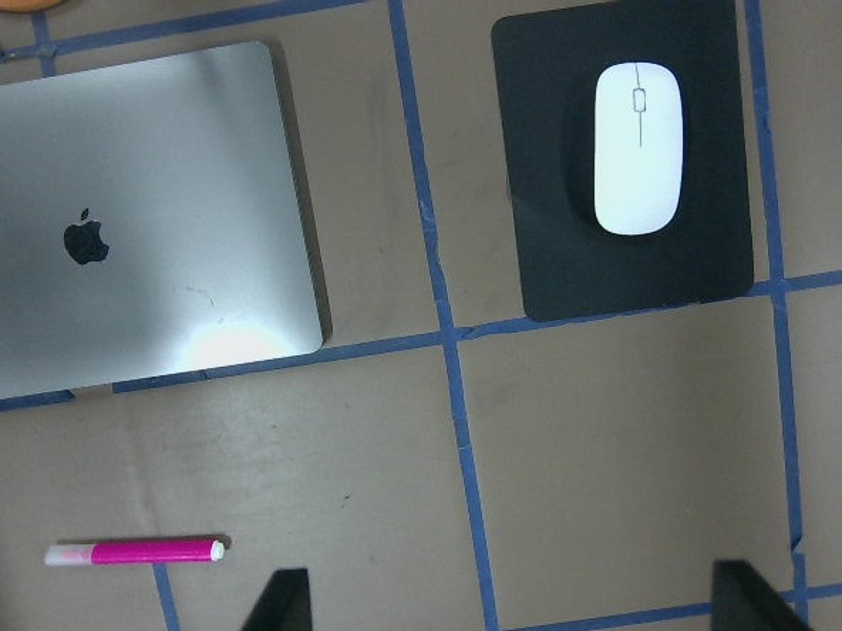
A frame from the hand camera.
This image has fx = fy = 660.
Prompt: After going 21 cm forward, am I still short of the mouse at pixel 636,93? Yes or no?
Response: yes

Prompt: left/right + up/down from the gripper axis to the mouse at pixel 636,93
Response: right: 10.4 cm and up: 18.9 cm

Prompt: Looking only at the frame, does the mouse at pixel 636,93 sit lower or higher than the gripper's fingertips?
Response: higher

